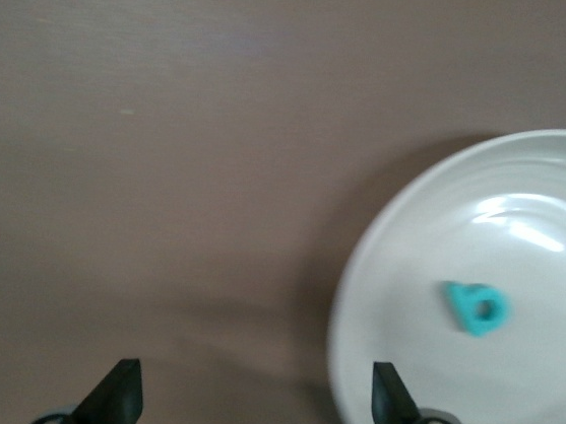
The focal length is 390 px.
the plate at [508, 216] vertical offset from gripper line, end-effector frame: up by 6cm
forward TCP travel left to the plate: 4cm
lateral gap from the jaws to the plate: right by 12cm
